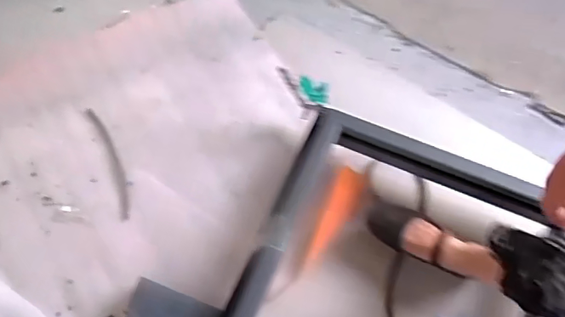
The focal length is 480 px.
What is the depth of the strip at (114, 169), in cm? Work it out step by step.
Endpoints: (89, 108), (127, 221)
True size ≈ 28.5 cm
Apparent size = √((127 - 89)² + (221 - 108)²) = 119 px
Distance = focal length × true size / apparent size = 480 × 28.5 / 119 = 115.0 cm
